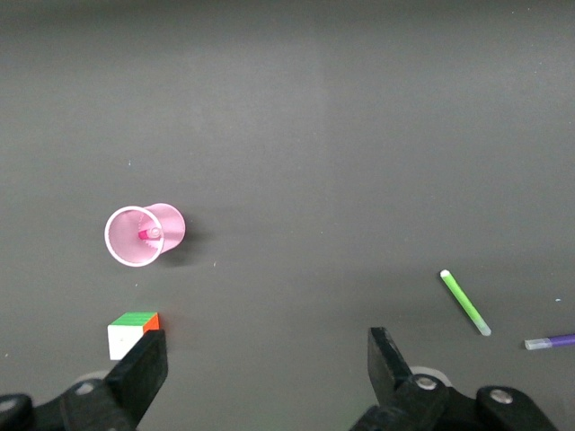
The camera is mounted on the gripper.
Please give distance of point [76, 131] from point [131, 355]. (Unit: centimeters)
59.6
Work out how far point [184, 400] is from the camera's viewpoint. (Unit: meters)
0.641
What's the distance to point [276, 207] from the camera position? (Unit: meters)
0.585
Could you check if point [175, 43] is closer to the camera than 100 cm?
yes
